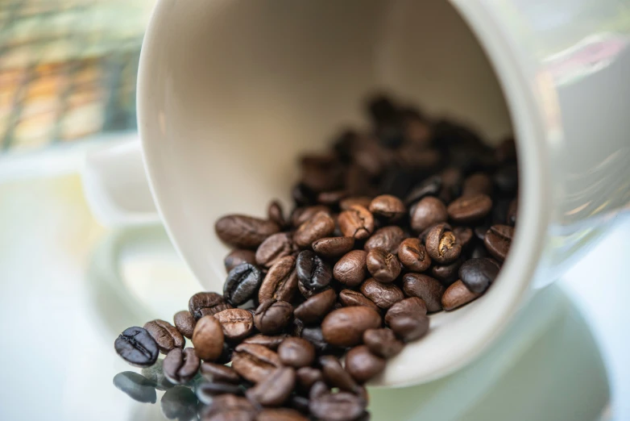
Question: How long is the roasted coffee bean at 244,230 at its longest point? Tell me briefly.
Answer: The estimate for the length of the roasted coffee bean at 244,230 is 1.3 cm.

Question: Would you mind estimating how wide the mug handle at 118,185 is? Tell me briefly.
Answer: In reality, the mug handle at 118,185 is 1.5 cm wide.

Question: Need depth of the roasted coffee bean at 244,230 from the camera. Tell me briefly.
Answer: The roasted coffee bean at 244,230 has a depth from the camera of 16.4 cm.

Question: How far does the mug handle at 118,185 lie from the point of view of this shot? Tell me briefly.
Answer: Looking through the camera, the mug handle at 118,185 is about 19.1 cm away.

